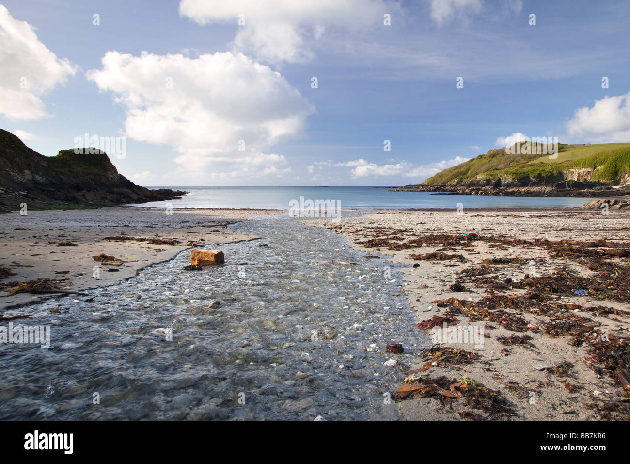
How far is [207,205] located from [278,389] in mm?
67078

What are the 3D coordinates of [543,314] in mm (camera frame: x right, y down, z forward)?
(5447, 1962, 7016)

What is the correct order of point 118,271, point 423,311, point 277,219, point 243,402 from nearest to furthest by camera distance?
point 243,402
point 423,311
point 118,271
point 277,219

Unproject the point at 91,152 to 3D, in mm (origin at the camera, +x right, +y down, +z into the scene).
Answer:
(-45546, -16171, 59938)

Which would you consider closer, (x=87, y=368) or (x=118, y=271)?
(x=87, y=368)

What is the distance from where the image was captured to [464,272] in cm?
1108

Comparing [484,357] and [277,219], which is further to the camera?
[277,219]

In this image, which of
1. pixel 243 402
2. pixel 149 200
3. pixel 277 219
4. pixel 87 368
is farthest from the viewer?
pixel 149 200

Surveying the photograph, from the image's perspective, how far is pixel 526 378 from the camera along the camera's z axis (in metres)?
4.57

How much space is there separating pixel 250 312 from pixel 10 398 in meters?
4.27

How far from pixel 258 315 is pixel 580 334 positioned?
22.3 feet

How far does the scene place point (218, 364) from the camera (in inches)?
201

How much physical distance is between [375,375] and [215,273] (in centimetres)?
810

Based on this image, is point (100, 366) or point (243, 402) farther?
point (100, 366)

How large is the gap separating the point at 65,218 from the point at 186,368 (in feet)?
103

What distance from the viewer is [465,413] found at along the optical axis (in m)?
3.81

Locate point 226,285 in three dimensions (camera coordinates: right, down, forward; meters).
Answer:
(-2.95, 1.79, 9.80)

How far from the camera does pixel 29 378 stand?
4.54 m

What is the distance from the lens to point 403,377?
482 cm

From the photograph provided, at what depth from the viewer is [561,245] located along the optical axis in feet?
49.5

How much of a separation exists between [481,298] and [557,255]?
24.9 feet

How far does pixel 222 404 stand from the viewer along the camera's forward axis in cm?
405

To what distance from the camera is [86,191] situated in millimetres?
47531
